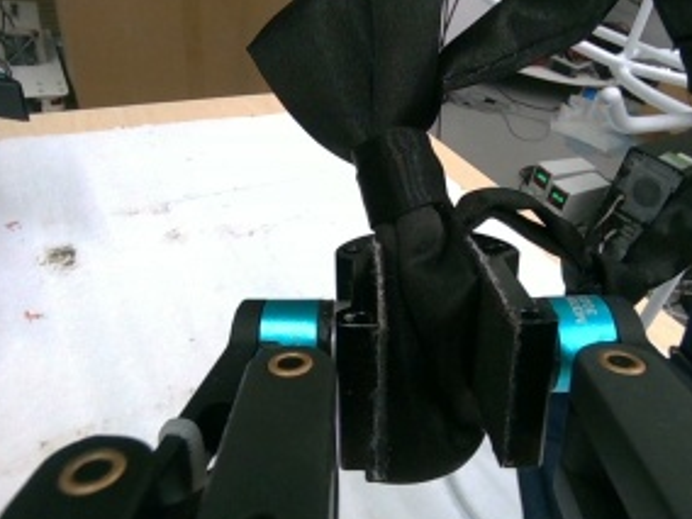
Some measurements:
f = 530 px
Between point (620, 332) and point (135, 344), which is nearer the lens? Tell me briefly. Between point (620, 332) and point (135, 344), the nearer to the camera turns out to be point (620, 332).
I'm checking: point (559, 335) further than 35 millimetres from the camera? Write 1 for yes and 0 for no. 1
If I'm looking through this camera, how far away is point (252, 159)? Tell me briefly. The depth of point (252, 159) is 493 millimetres.
Taking 4600 millimetres as the threshold, is point (20, 71) beyond it from the camera? Write 1 for yes and 0 for no. 0
